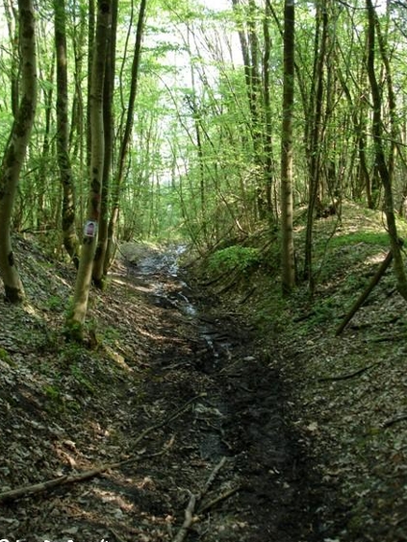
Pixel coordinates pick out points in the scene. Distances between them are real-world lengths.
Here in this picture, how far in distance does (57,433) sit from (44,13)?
28.7 feet

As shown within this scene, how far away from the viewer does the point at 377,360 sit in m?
7.03

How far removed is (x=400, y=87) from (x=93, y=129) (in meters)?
7.95

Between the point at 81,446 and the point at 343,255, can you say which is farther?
the point at 343,255

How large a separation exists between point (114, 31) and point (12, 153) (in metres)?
5.92

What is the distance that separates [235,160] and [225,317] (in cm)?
536

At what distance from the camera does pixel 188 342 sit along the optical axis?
34.0 ft

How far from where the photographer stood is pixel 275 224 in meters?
15.1

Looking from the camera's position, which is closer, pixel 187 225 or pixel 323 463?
pixel 323 463

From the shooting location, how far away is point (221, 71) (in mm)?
16983

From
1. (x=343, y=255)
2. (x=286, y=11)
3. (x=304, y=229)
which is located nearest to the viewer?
(x=286, y=11)

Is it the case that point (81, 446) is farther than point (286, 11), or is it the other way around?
point (286, 11)

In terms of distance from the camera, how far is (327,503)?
4.76 meters

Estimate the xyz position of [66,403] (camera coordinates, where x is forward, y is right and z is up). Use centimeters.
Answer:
(629, -185, -179)

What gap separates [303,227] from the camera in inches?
597

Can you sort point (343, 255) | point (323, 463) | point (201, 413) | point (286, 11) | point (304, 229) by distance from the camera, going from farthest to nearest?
point (304, 229)
point (343, 255)
point (286, 11)
point (201, 413)
point (323, 463)

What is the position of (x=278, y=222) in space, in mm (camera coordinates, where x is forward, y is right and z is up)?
(15256, 2476, 1603)

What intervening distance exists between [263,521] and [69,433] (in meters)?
2.57

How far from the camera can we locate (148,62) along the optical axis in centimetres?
1785

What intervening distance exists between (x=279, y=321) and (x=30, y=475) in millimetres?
6885

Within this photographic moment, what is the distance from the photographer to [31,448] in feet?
16.6

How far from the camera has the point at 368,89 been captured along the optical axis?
1184 centimetres

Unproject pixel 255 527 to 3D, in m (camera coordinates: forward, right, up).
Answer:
(4.51, 0.50, -2.49)
